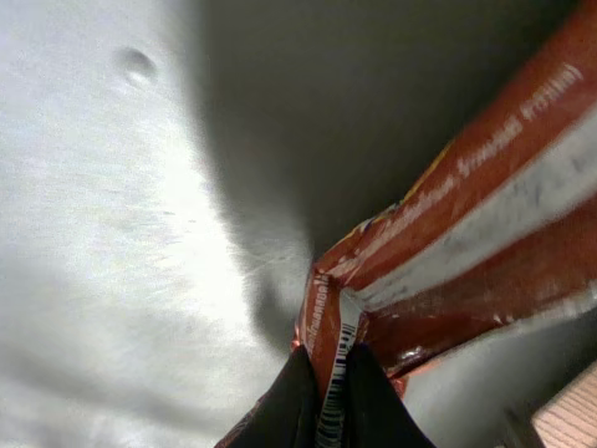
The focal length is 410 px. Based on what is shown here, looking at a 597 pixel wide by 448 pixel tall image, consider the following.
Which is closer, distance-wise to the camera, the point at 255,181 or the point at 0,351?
the point at 255,181

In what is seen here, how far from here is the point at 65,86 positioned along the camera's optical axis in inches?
3.12

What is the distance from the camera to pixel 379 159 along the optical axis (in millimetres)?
81

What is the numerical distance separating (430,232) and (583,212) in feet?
0.091

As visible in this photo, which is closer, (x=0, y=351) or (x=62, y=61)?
(x=62, y=61)

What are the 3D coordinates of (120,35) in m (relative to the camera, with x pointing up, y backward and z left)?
(0.033, -0.074, 0.031)

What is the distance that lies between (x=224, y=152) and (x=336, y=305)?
0.126 ft

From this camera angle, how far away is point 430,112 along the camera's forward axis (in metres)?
0.075

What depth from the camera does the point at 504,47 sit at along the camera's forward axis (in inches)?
2.68

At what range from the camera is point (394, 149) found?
80 mm

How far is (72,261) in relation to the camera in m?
0.100

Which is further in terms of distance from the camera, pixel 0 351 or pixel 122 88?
pixel 0 351

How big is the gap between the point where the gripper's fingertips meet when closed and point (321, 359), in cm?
1.9

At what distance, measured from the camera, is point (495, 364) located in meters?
0.099

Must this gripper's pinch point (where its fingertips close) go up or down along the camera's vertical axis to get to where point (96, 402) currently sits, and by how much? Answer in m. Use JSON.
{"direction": "down", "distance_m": 0.021}

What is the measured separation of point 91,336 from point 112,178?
5.0cm

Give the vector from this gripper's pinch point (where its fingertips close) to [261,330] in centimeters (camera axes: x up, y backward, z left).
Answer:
(0.6, -1.2, 1.6)

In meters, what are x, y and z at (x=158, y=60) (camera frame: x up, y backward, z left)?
(0.030, -0.075, 0.025)

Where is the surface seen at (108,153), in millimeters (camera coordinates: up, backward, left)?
(14, -85, 39)

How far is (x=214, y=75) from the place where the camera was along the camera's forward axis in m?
0.076

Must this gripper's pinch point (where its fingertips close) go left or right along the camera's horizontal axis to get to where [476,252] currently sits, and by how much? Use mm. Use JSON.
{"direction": "right", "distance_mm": 29}

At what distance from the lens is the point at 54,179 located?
0.090 m
